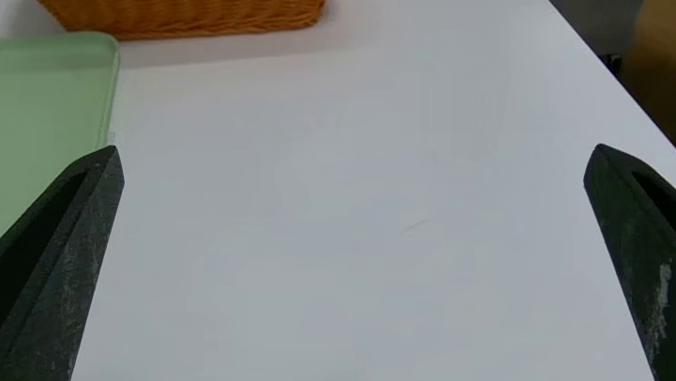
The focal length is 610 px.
The estimated depth of point (63, 281) from the camera is 8.5 cm.
How much farther point (299, 185) is than point (214, 337) from the camera: 8.3 cm.
From where the picture was taken, point (641, 78) is about 176.0 cm away.
Point (210, 44) lies at a distance from point (49, 90) of about 14.0 cm.
From the look of it, point (347, 226) is 38.1 cm from the camera.
From the viewpoint of this photo, point (210, 44) is 52.6 cm away.
